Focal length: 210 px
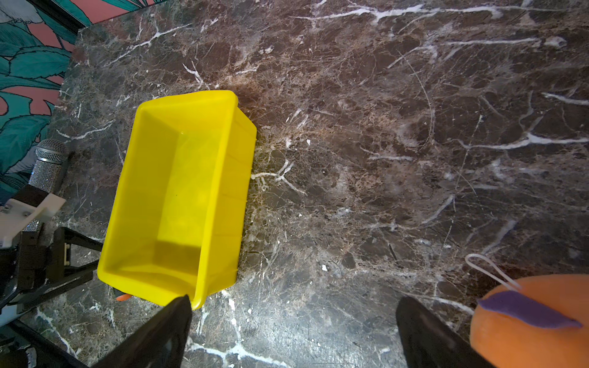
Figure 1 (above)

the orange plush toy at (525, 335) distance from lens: 12.2 cm.
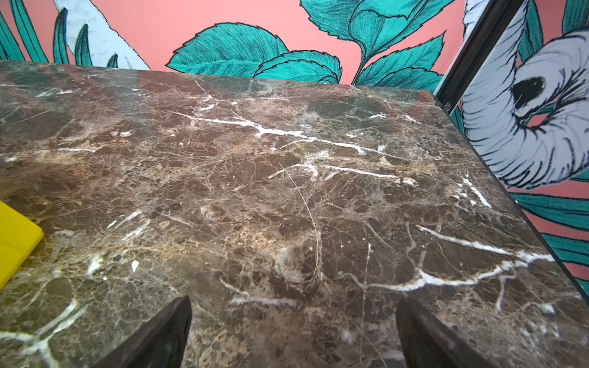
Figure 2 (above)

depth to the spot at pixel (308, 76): 38.5 cm.
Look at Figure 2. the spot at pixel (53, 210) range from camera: 18.4 cm.
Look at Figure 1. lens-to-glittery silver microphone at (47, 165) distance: 45.1 cm.
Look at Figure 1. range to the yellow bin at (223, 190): 23.6 cm.
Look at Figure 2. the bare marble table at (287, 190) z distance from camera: 20.9 cm.
